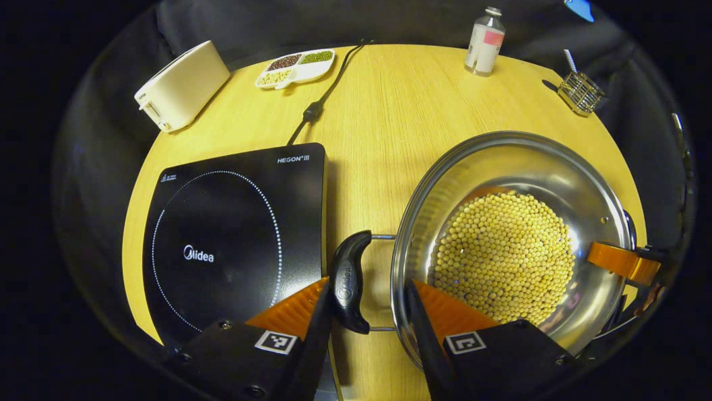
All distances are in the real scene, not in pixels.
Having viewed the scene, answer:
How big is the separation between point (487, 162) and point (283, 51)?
551 mm

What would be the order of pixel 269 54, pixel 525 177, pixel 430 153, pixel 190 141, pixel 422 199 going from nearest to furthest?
pixel 422 199, pixel 525 177, pixel 430 153, pixel 190 141, pixel 269 54

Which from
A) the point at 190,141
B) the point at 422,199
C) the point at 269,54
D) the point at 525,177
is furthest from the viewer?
the point at 269,54

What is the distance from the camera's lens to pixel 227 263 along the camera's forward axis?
16.2 cm

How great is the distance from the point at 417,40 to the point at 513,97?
0.29 m

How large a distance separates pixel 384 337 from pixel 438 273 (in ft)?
0.28

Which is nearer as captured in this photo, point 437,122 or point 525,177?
point 525,177

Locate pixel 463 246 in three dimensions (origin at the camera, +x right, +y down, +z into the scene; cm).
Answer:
(10.3, 5.2, 18.6)

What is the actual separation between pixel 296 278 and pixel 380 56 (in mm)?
468

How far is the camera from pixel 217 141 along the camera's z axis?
0.969 ft

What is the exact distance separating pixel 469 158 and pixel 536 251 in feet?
0.47

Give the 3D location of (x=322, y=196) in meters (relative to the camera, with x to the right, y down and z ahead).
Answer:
(-0.028, -0.004, 0.183)

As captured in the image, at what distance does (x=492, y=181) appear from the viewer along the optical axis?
0.624 feet

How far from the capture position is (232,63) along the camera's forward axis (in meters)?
0.41

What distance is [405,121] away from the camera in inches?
10.59

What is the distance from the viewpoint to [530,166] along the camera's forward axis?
170 mm

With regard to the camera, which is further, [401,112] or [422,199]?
[401,112]

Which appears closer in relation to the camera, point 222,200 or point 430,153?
point 222,200

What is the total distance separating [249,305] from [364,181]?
0.607ft

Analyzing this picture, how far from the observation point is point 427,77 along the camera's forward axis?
1.024ft

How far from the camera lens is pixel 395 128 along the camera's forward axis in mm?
266

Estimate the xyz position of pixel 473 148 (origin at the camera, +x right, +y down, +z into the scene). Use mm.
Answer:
(99, -49, 157)

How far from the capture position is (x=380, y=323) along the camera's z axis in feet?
0.57
